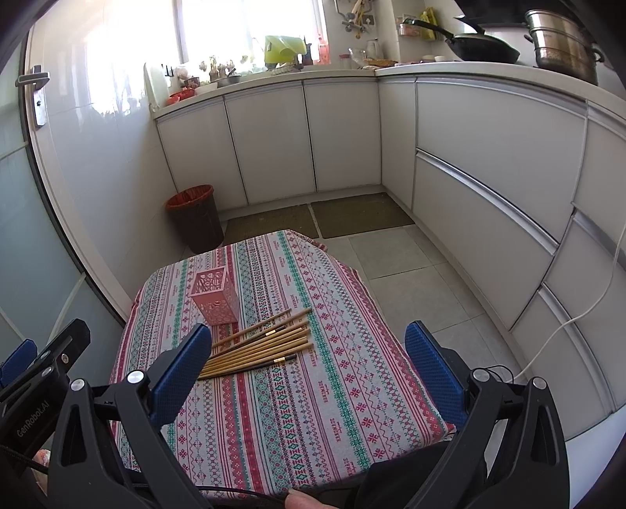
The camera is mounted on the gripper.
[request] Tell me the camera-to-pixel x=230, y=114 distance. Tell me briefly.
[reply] It's 1.030 meters away.
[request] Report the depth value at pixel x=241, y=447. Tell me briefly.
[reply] Somewhere near 0.286 meters.
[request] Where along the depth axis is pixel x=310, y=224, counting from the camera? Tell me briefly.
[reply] 1.278 meters.
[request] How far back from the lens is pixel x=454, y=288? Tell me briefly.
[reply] I'd say 0.809 meters.
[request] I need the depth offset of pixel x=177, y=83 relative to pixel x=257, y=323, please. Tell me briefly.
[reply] 0.696 meters.
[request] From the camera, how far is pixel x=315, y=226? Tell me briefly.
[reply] Its depth is about 1.261 meters.
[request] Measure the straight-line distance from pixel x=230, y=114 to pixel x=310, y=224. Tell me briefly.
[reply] Roughly 0.730 meters.
